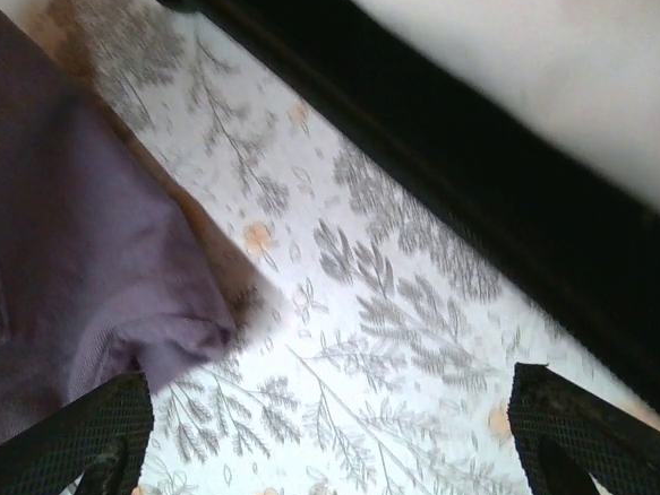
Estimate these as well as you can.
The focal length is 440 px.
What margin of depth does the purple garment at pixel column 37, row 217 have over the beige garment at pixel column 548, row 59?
8.6cm
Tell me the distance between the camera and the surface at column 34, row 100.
21.2cm
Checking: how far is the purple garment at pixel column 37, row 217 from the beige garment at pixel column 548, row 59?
22.8cm
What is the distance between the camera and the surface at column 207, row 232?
23.8cm
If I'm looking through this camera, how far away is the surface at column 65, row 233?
22.2cm
